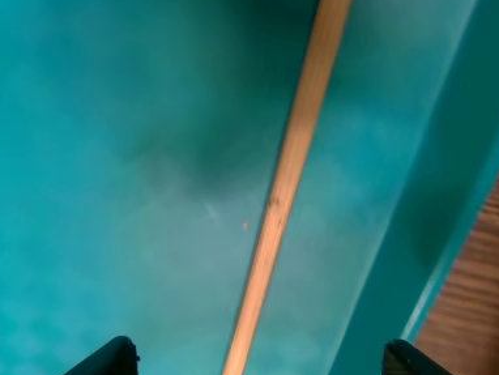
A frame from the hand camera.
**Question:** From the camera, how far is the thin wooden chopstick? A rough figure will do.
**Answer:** around 14 cm

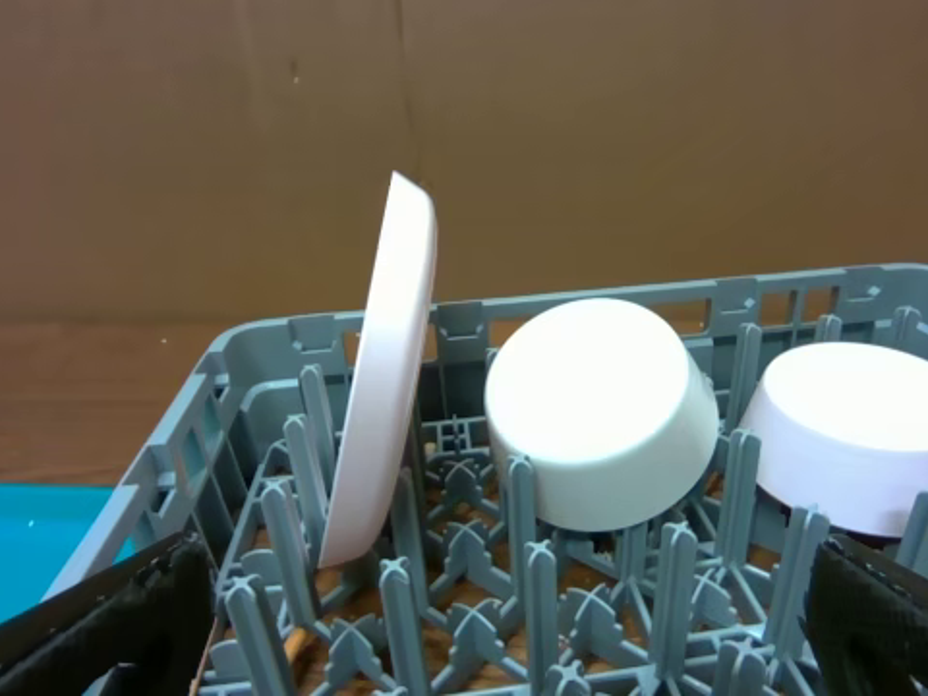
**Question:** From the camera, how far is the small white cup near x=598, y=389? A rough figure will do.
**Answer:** around 28 cm

